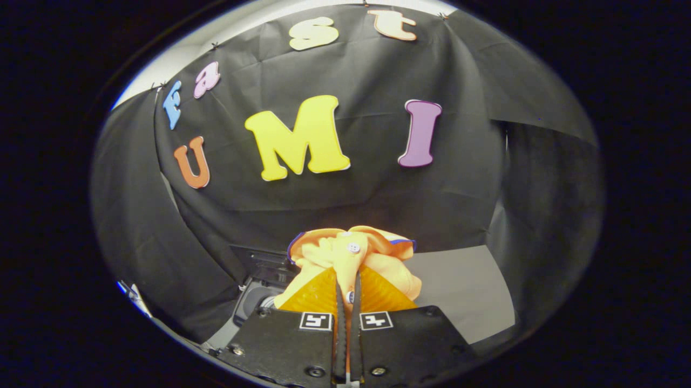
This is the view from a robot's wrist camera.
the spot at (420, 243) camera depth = 79.0cm.
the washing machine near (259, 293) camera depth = 51.3cm.
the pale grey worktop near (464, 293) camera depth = 22.3cm.
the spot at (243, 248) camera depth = 45.2cm.
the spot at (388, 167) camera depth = 62.7cm.
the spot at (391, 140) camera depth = 57.1cm.
